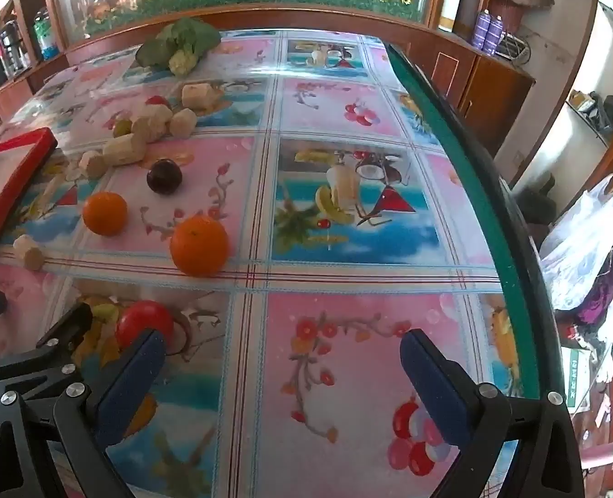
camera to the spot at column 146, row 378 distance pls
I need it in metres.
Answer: The camera is 0.081 metres from the spot at column 146, row 378.
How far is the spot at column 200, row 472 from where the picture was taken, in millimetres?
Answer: It's about 99 millimetres away.
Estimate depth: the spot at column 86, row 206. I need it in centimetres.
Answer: About 15.3 centimetres.
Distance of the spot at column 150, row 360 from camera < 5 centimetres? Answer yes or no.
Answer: No.
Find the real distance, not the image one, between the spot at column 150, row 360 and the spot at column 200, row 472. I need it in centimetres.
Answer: 7.2 centimetres or so.
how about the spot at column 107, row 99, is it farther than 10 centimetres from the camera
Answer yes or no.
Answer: Yes.
